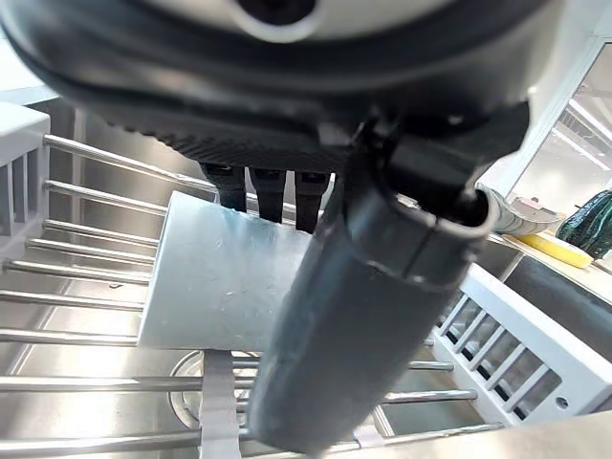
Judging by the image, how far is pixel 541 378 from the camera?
0.194 m

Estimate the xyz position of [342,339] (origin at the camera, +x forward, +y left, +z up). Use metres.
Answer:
(0.062, -0.005, -0.021)

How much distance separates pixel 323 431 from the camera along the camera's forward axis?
0.077 m

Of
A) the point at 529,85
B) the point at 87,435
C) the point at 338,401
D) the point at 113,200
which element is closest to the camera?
the point at 529,85

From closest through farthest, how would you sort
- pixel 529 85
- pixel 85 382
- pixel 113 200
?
pixel 529 85
pixel 85 382
pixel 113 200

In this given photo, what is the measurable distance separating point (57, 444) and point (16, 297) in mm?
104

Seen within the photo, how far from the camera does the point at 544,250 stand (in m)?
0.719

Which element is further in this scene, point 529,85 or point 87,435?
point 87,435

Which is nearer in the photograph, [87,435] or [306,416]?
[306,416]

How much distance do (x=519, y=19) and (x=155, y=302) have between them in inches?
5.16

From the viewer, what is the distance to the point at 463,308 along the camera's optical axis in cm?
24.8

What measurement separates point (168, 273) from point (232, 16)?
9.8 cm

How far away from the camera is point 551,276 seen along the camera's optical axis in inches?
23.26

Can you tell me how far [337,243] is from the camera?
0.056m

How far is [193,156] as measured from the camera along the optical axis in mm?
79

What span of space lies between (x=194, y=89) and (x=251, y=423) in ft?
0.298

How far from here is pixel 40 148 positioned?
0.613 ft

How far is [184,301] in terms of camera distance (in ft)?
0.384

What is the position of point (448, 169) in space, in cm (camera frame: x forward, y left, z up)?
(5.5, -2.4, 1.4)

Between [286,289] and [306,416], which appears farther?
[286,289]

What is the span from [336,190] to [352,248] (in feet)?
0.045

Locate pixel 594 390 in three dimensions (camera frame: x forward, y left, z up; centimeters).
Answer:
(16.6, -16.1, -8.7)

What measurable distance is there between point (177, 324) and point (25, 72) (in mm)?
383
